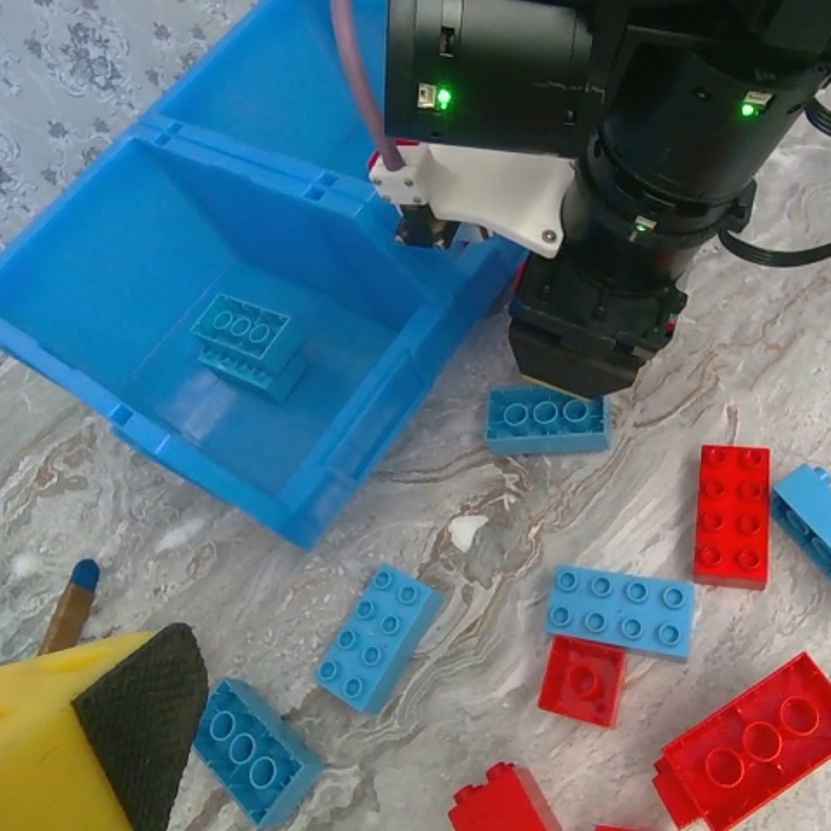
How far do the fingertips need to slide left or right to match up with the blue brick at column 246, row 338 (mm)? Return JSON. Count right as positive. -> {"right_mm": -167}
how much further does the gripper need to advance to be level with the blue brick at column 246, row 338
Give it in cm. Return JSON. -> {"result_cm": 31.7}
